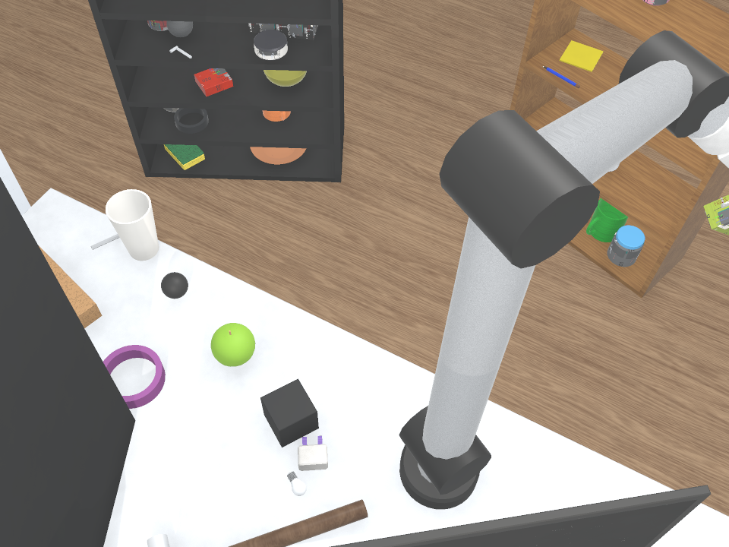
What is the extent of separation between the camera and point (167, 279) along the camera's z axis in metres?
1.23

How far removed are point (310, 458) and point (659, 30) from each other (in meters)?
1.17

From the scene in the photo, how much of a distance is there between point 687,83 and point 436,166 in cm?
154.1

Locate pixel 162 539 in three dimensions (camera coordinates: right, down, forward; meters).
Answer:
(-0.265, 0.348, 1.012)

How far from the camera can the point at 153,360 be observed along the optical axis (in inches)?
45.75

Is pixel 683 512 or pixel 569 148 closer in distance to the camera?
pixel 569 148

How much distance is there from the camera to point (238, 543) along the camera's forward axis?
1014 millimetres

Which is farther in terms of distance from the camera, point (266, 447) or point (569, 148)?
point (266, 447)

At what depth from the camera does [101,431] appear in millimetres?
994

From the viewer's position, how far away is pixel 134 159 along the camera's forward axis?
2.36 metres

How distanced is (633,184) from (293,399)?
1275 millimetres

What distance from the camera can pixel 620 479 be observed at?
1.09 meters

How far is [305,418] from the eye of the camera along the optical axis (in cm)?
107.7

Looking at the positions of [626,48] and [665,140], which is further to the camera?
[626,48]

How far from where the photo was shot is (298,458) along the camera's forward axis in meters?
1.08

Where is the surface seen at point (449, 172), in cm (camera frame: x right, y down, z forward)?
(6.6, -7.9, 59.9)

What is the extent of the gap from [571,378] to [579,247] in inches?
16.23
